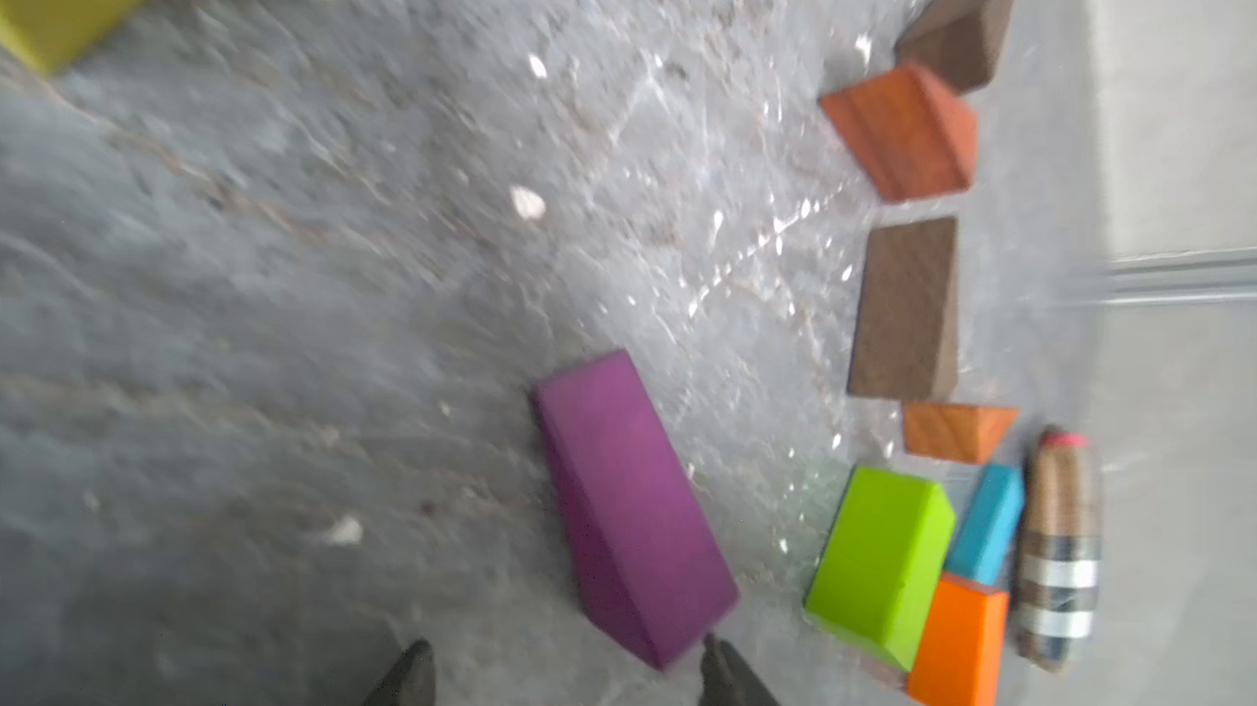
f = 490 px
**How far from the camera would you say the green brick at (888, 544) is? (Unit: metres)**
0.182 metres

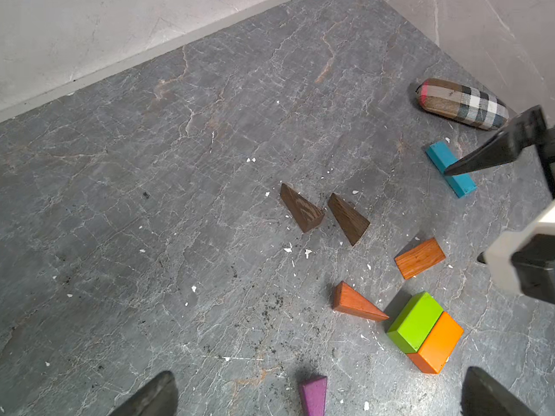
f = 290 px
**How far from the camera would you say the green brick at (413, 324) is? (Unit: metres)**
0.318 metres

